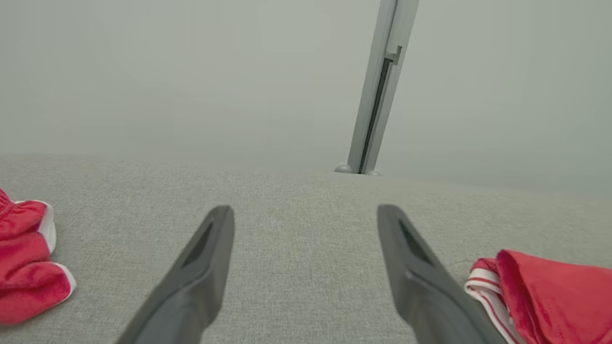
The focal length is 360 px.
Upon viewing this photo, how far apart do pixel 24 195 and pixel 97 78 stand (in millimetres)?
429

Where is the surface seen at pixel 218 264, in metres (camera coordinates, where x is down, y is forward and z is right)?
(0.022, 0.085, -0.021)

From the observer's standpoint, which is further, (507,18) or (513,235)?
(507,18)

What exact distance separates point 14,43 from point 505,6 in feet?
2.984

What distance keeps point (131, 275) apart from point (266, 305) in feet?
0.330

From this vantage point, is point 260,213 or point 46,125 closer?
point 260,213

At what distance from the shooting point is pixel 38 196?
34.4 cm

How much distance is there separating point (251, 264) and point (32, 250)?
0.476ft

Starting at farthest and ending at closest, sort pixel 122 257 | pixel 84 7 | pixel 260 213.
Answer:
1. pixel 84 7
2. pixel 260 213
3. pixel 122 257

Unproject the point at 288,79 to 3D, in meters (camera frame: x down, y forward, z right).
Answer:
(-0.183, 0.730, -0.033)

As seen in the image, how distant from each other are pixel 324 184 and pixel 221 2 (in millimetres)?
424

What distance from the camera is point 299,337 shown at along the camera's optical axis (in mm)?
226

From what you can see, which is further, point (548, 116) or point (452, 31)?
point (548, 116)

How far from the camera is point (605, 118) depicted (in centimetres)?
78.7

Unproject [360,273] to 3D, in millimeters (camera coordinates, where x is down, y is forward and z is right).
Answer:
(82, 285, 44)

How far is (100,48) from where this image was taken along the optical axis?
67.9 cm

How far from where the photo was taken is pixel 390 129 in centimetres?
78.2

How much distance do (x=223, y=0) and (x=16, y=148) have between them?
1.734 ft

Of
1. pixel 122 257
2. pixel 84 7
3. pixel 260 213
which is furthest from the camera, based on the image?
pixel 84 7

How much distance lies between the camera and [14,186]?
36.0 cm

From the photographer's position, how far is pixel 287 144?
79.2cm

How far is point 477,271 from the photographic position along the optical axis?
273mm

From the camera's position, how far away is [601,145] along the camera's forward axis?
2.687 feet
